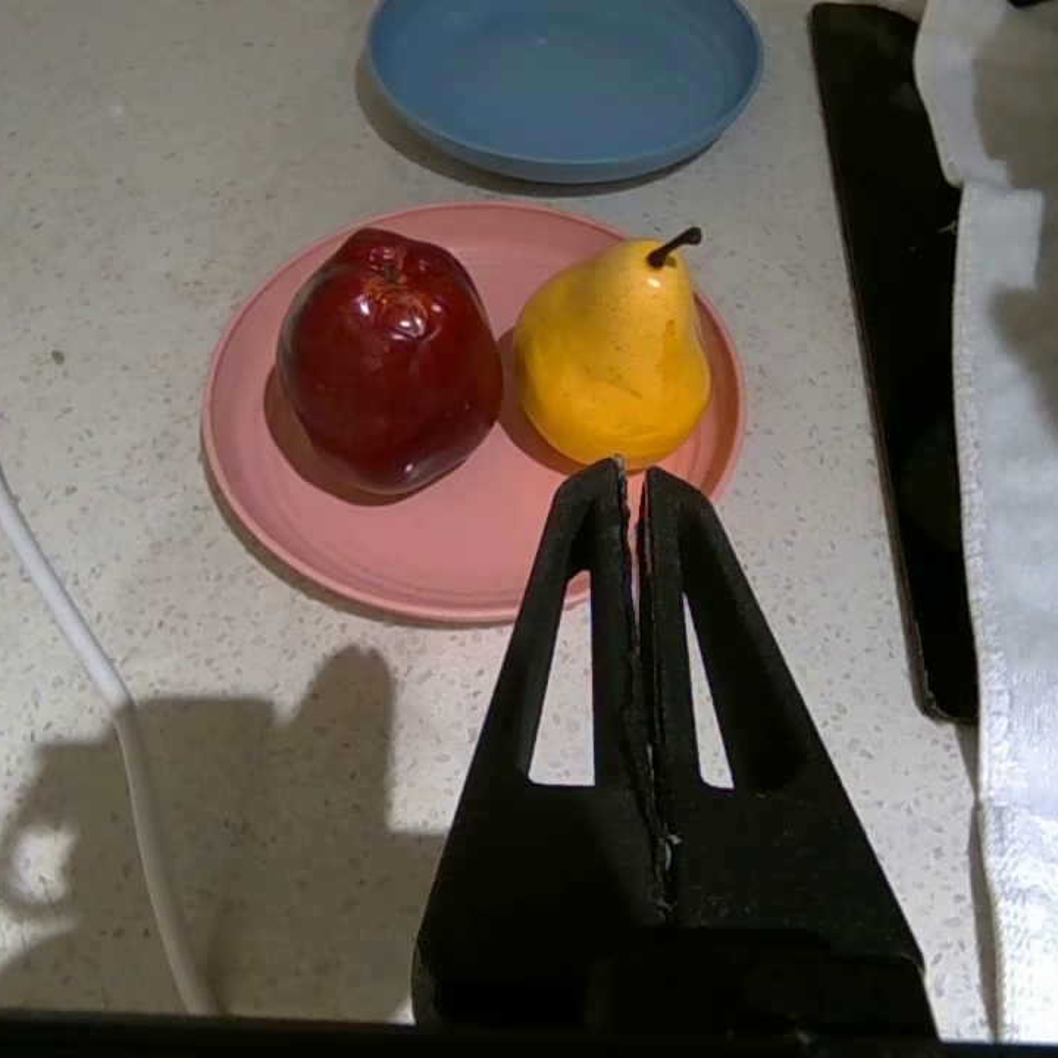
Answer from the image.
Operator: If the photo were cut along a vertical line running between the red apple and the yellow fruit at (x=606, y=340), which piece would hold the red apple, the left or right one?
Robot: left
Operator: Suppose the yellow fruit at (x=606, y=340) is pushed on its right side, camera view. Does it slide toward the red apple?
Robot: yes
